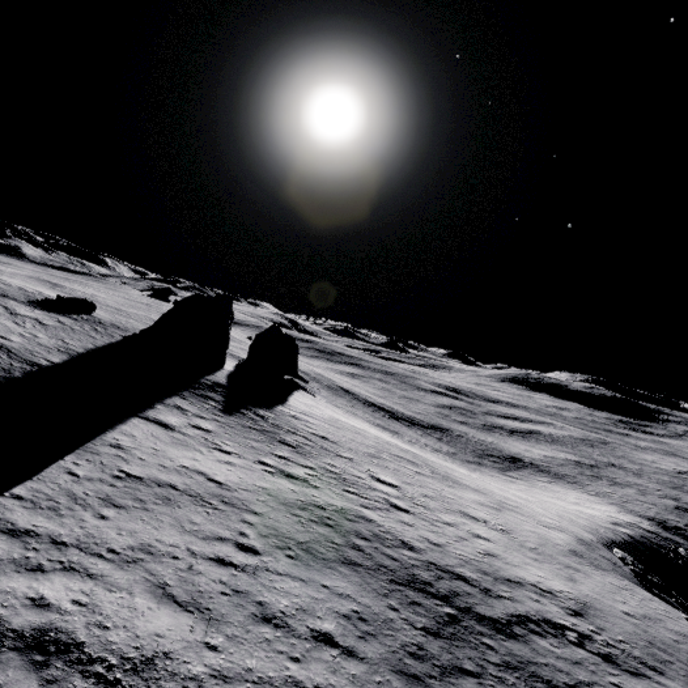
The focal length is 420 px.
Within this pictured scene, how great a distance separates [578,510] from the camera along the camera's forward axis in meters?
49.6

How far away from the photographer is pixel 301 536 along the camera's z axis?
13.5m

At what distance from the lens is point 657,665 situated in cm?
1363

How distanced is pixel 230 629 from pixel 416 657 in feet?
14.9

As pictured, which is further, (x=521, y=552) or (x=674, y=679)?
(x=521, y=552)

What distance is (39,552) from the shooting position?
9141 millimetres

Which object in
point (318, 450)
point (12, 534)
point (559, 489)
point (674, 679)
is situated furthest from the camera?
point (559, 489)

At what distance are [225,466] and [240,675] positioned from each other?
9497mm

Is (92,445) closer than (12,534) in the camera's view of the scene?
No

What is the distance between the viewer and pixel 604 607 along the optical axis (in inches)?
645

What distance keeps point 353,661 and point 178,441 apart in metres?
11.6

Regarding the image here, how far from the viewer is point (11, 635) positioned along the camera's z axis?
23.1 feet

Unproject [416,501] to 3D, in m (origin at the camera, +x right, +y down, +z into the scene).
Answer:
(3.45, 7.75, 20.66)

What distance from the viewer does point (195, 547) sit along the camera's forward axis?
11.2 metres

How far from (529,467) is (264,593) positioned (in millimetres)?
70624

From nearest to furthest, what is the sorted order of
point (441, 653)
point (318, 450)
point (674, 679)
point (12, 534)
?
1. point (12, 534)
2. point (441, 653)
3. point (674, 679)
4. point (318, 450)

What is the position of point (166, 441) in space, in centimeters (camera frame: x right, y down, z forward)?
(-760, 421, 1735)

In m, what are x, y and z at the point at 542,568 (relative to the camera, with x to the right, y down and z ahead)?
(8.15, 9.39, 17.98)

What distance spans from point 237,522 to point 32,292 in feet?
123

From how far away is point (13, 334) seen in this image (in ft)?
75.4

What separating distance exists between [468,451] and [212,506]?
64.2m

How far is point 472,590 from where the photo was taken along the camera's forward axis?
14046 millimetres

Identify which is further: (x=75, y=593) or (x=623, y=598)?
(x=623, y=598)
